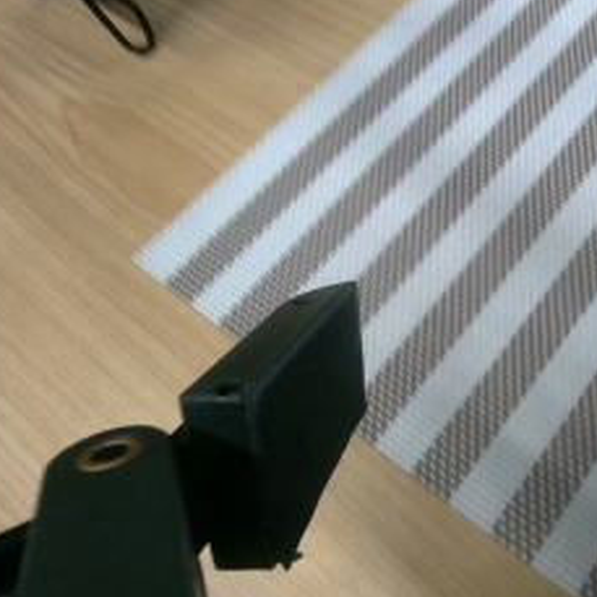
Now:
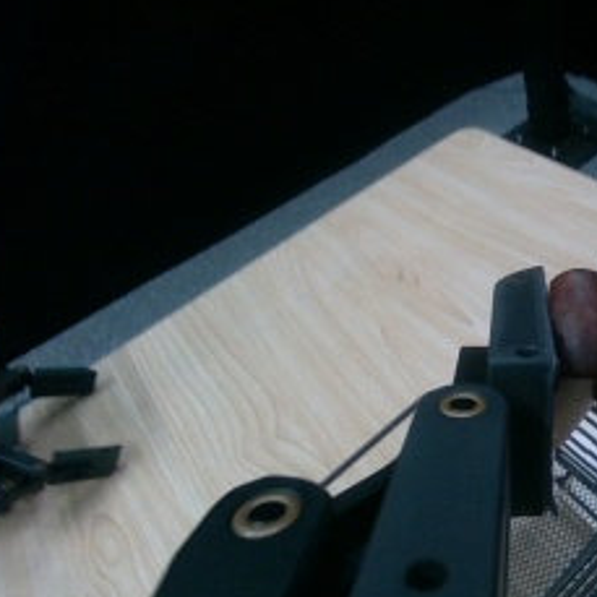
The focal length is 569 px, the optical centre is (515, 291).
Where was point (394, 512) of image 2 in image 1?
on the gripper
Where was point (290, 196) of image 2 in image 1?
out of view
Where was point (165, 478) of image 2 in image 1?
out of view
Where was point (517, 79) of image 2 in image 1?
out of view
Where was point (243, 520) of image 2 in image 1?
on the gripper
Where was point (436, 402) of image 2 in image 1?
on the gripper
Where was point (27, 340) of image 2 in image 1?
out of view
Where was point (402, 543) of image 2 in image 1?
on the gripper
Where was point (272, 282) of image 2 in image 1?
out of view
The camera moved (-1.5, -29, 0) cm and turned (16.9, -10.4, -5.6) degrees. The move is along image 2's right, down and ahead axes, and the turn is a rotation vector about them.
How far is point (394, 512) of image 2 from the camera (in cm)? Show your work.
Match in image 1: it moves with the camera, so can't triangulate
Depth ≈ 5.3 cm
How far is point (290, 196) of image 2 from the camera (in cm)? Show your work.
Match in image 1: out of view, so can't triangulate
Depth ≈ 151.5 cm
